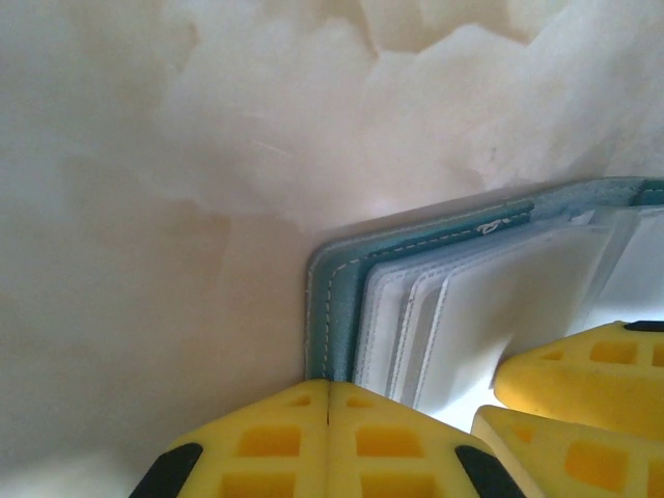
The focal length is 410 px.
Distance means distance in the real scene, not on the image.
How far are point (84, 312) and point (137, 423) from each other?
2.8 cm

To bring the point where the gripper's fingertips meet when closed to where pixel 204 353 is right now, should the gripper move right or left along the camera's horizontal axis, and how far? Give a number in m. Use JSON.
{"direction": "left", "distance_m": 0.023}

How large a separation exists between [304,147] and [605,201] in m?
0.09

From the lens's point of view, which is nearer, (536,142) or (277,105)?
(277,105)

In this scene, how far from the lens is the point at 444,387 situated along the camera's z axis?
0.349 ft

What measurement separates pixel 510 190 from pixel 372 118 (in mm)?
46

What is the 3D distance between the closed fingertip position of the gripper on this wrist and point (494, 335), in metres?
0.05

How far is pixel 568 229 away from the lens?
100 mm

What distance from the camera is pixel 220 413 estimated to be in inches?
3.32

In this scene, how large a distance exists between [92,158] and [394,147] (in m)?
0.05

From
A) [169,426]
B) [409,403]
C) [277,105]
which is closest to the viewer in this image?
[277,105]

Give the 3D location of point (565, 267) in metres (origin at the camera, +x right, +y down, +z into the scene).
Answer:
(0.064, 0.004, 0.107)

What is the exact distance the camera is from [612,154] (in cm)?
11.0

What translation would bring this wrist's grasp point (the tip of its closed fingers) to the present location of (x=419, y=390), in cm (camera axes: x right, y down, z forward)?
(2.2, 0.0, 0.6)

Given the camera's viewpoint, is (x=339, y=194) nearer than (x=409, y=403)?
Yes

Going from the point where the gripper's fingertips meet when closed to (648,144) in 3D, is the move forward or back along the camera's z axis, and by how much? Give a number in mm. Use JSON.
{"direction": "forward", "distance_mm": 24}

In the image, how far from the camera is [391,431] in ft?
0.23

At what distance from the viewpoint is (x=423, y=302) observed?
83mm

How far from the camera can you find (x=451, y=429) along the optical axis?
2.73 inches

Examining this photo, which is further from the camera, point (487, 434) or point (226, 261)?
point (487, 434)

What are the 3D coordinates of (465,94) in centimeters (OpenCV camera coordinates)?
(2.6, -2.9, 7.4)

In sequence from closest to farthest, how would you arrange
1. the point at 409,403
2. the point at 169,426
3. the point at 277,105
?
the point at 277,105 → the point at 169,426 → the point at 409,403

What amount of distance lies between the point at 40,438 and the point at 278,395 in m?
0.04

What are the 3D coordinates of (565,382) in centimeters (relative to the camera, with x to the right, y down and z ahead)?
(6.2, 3.4, 10.5)

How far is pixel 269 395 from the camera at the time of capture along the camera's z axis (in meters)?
0.09

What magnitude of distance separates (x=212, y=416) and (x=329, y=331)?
0.03 m

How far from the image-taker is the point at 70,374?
6.3 centimetres
